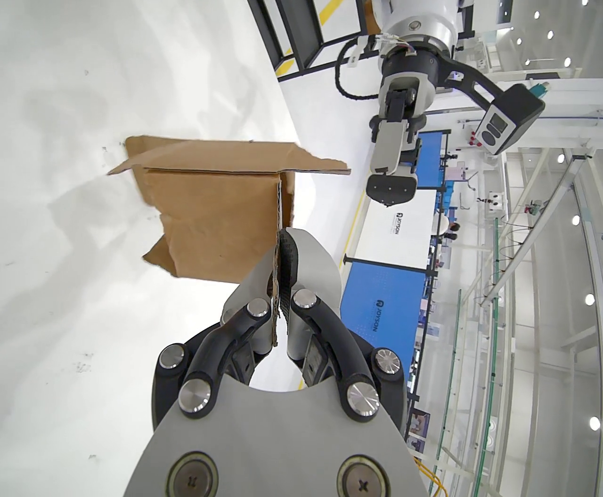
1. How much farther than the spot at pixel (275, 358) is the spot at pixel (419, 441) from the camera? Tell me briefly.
Roughly 1.19 metres.
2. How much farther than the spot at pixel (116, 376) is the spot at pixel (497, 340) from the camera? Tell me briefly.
Roughly 2.98 metres.
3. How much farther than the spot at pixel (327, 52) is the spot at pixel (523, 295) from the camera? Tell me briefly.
Roughly 1.55 metres.
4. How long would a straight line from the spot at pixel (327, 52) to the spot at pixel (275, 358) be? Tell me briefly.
2.67 metres or so.
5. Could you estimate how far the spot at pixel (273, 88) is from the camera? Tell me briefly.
Maybe 0.46 metres.
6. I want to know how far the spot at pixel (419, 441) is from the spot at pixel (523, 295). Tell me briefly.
About 2.88 metres, straight-line.
